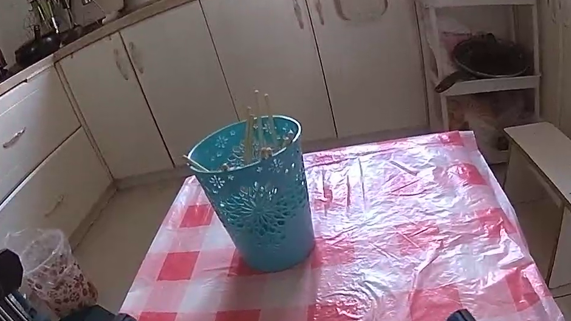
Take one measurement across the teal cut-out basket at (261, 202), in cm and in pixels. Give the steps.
Real size ≈ 19.2 cm
Edges: (241, 121), (266, 271)
Size in the image = √((266 − 241)² + (271 − 121)²) = 152 px
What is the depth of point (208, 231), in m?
0.560
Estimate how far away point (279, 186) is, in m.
0.391
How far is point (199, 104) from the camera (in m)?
1.431
